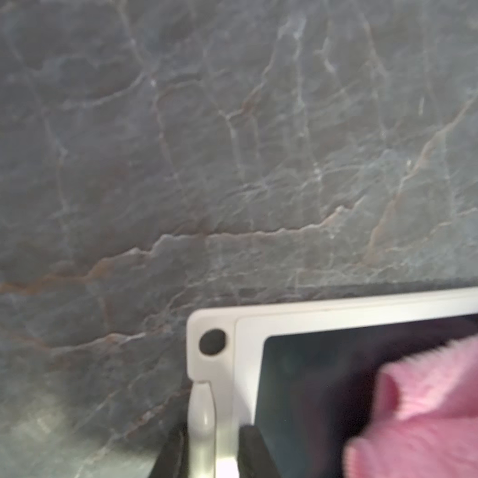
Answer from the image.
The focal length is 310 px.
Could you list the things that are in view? In view are a white-framed object with a dark panel, a slim white piece at its side, a fuzzy pink item, dark gripper tips and a veined grey surface.
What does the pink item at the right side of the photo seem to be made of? It seems to be made of a soft, fuzzy fabric.
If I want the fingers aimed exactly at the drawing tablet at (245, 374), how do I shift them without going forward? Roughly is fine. Move 12 mm right and 21 mm up to align with the drawing tablet at (245, 374).
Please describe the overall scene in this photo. A flat object with a white frame and a dark panel lies on a dark grey surface with pale and rust-coloured veins. A fuzzy pink item rests over part of the panel, and a slim white piece sits along the left side of the frame. Dark gripper tips are visible at the bottom edge.
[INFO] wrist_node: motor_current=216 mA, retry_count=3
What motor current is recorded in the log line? The recorded motor current is 216 mA.
